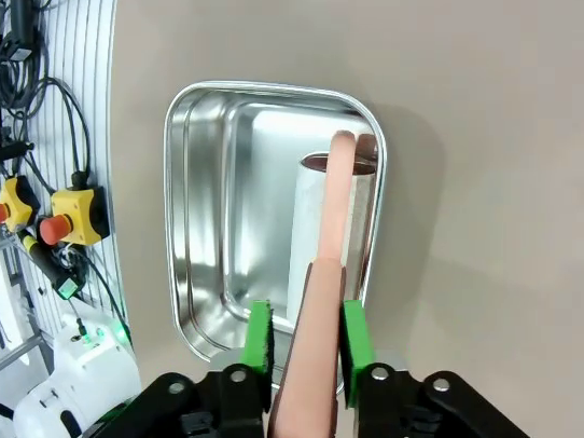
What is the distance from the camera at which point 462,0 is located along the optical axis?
0.182 metres

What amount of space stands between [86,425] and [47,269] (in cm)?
27.5

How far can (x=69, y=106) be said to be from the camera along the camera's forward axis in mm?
522

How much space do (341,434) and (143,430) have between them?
0.903 feet

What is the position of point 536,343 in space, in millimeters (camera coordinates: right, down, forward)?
(164, 84, 217)

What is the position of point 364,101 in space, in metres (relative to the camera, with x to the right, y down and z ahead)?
(0.043, -0.070, 0.223)

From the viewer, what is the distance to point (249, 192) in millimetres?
270

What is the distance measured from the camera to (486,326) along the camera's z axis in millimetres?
229

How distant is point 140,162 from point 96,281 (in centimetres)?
40.7

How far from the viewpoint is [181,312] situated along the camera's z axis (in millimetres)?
261

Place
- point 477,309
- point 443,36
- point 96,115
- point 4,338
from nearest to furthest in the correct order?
1. point 443,36
2. point 477,309
3. point 96,115
4. point 4,338

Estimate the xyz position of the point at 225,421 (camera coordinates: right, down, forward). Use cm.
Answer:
(-1.7, 5.0, 8.7)

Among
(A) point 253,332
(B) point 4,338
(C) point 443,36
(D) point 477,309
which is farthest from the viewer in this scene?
(B) point 4,338

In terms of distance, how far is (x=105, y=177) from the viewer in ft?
1.761

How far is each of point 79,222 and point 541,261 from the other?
0.554m

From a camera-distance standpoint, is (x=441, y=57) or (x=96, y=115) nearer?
(x=441, y=57)

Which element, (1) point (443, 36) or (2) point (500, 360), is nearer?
(1) point (443, 36)

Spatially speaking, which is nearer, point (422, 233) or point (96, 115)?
point (422, 233)

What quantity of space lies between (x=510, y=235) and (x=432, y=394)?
0.152 m

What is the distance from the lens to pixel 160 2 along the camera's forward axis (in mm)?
258

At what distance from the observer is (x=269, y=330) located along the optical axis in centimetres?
13.3

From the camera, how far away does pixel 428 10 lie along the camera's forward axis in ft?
0.628

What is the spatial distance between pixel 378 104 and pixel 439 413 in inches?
6.96
